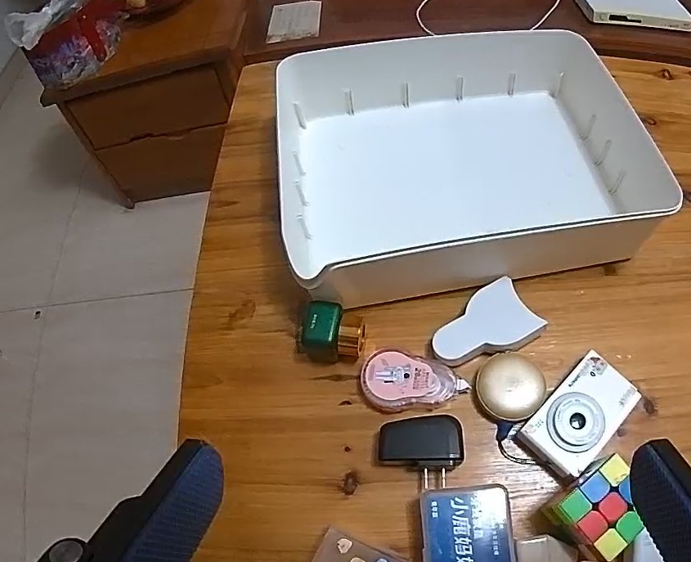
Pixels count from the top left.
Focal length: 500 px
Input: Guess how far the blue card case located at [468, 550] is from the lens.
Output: About 31.4cm
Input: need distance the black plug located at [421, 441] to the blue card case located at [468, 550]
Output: About 9.2cm
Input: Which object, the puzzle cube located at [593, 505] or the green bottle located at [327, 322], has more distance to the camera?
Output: The green bottle
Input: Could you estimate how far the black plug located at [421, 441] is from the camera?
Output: About 37.0cm
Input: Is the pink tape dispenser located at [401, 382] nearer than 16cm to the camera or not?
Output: No
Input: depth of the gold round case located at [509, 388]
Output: About 38.4cm
